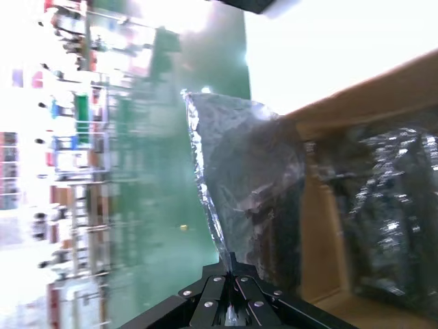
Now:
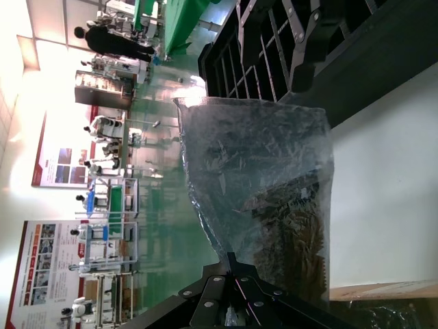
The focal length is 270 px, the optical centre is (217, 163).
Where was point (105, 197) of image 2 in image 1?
[71, 105]
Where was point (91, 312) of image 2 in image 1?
[65, 217]
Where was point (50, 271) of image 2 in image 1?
[17, 179]
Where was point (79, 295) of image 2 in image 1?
[50, 201]
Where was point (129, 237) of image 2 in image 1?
[99, 148]
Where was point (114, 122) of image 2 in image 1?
[73, 13]
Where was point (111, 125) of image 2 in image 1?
[69, 17]
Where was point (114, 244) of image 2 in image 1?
[83, 154]
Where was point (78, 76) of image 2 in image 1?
out of view
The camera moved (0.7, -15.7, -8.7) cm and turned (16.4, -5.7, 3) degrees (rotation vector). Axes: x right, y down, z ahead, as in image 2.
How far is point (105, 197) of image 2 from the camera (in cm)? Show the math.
Match in image 1: (71, 105)
Lens distortion: small
Without the rotation = (71, 105) rotated by (-16.4, 5.7, -3) degrees = (105, 191)
Shift in y = 191 - 197 = -6 px, too small to triangulate
Estimated depth: about 604.6 cm
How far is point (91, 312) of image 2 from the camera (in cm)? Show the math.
Match in image 1: (65, 217)
Lens distortion: small
Without the rotation = (65, 217) rotated by (-16.4, 5.7, -3) degrees = (90, 308)
Shift in y = 308 - 312 = -4 px, too small to triangulate
Estimated depth: about 562.1 cm
